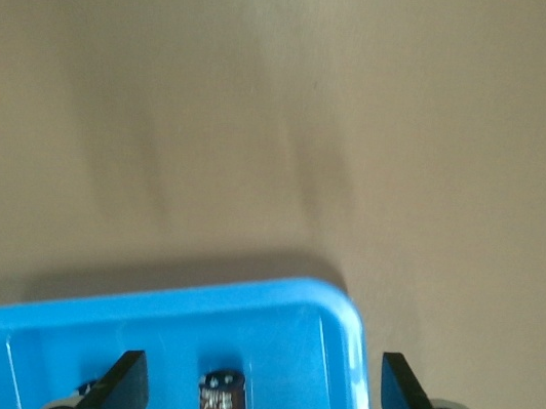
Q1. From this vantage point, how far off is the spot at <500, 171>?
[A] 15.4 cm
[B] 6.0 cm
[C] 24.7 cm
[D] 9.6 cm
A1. C

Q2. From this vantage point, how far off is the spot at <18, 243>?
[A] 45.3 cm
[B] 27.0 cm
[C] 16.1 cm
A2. B

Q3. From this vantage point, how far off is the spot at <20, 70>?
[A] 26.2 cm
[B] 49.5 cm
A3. A

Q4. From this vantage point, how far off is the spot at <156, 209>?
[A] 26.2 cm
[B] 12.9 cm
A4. A

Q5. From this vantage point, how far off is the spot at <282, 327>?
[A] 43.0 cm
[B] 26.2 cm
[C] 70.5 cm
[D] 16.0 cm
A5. B

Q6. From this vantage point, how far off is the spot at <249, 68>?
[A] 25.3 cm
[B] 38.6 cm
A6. A

